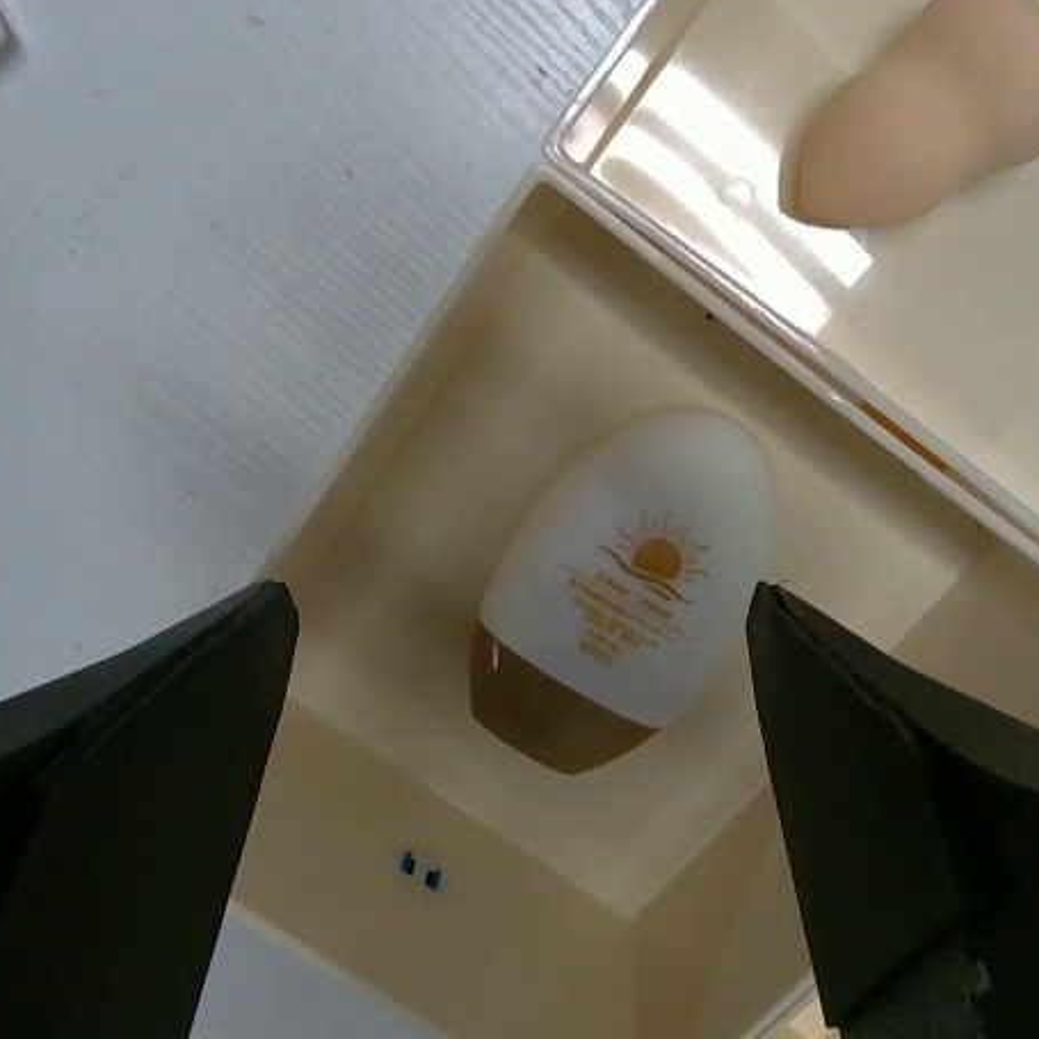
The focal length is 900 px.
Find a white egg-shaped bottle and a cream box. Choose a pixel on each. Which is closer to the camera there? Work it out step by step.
White egg-shaped bottle: pixel (615, 594), depth ~ 21.5 cm
Cream box: pixel (832, 377), depth ~ 15.8 cm
Depths: 15.8 < 21.5
Closer: cream box
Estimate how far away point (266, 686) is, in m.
0.134
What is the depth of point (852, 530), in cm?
23.5
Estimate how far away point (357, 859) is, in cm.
22.4
